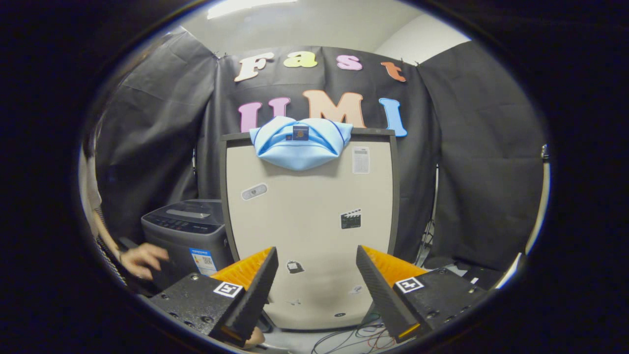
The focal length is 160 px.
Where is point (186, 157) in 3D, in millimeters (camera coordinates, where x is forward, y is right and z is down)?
(659, -722, -166)

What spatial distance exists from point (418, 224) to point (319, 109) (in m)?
0.983

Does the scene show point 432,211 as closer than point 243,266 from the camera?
No

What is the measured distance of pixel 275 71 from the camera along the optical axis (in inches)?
28.25

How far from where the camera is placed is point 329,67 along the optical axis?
0.732 meters

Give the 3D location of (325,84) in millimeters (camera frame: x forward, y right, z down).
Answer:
(748, 39, -637)

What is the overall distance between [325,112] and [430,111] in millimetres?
734

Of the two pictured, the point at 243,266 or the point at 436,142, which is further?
the point at 436,142

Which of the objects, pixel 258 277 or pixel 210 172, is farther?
pixel 210 172

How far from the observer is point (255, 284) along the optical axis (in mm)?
87

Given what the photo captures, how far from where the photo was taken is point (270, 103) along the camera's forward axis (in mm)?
743

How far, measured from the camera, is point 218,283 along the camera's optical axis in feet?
0.226

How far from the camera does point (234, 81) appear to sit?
703 mm

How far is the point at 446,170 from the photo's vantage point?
2.557 ft

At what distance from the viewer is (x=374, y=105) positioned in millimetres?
776

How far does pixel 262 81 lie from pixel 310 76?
286mm

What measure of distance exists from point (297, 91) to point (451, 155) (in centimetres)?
100.7

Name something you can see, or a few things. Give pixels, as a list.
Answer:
- small grey washing machine (189,231)
- light blue garment (300,142)
- tall beige panel (310,226)
